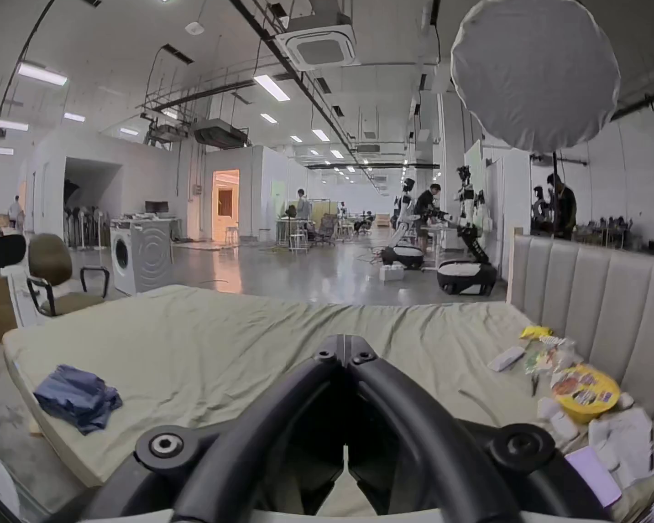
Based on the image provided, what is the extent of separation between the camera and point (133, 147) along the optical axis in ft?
18.778

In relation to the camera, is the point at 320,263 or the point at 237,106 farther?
the point at 237,106

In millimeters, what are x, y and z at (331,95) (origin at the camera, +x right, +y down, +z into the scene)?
(81, -5484, 7400)

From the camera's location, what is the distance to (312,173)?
7.921m

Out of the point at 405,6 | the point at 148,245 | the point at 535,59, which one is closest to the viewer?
the point at 535,59

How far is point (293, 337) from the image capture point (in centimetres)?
91.6

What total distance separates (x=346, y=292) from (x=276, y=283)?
1045 mm

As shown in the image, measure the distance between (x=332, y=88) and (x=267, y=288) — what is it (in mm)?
6880

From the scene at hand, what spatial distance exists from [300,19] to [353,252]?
4.838 m

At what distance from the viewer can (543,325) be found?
747 millimetres

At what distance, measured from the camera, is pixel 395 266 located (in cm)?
368.3

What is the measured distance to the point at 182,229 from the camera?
718.3 centimetres

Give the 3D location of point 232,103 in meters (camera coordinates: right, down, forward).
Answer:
(-3.101, -4.894, 6.856)

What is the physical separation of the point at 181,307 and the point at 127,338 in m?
0.383

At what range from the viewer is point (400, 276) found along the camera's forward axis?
143.04 inches

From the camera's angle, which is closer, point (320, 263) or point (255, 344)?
point (255, 344)

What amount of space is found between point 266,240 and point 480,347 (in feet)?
23.743

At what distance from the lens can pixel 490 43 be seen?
0.684 metres

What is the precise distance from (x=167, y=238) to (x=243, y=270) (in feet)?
5.807

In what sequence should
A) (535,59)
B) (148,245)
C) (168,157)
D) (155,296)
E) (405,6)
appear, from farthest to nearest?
(168,157), (405,6), (148,245), (155,296), (535,59)

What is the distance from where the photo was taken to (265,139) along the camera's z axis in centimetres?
788.1

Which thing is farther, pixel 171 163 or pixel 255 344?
pixel 171 163

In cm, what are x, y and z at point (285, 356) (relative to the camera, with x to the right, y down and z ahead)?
(-13.3, 30.0, 77.7)
